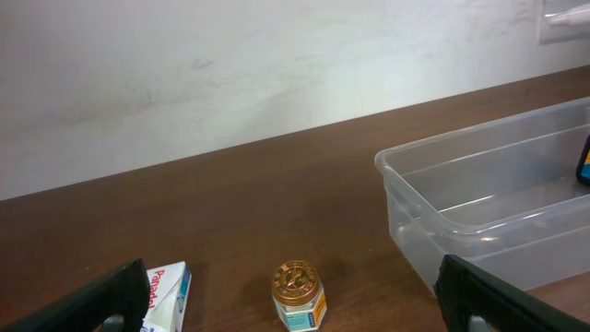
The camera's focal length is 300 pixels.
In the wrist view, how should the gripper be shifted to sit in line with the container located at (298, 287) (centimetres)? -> 0.2 centimeters right and 11.7 centimeters down
